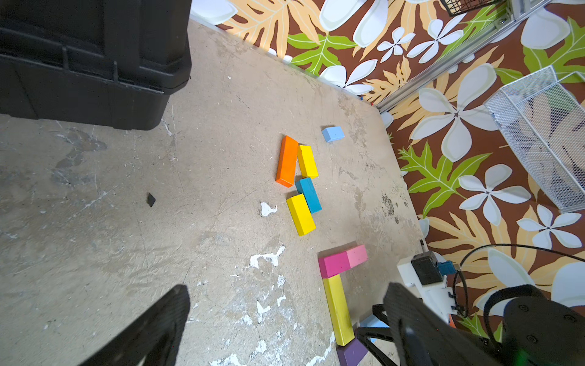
Please check if the fingers are aligned to the orange block at (287, 162) within 3 cm.
no

The short yellow block at (297, 202): still ahead of the fingertips after they advance 53 cm in the direction they face?
no

Should the end effector go left or right so it's aligned with the short yellow block at (297, 202)?
right

How far must I translate sideways so my jaws align with the long yellow block at (332, 284)? Use cm. Just the number. Use signs: + is right.
6.7

How far does the arm still need to advance before the fingertips are even with the orange block at (287, 162)? Use cm. Just the number.
27.1

If we only count the gripper's forward direction, how far is the long yellow block at (332, 284) from the fingertips? Use cm. Just the number.
16.1

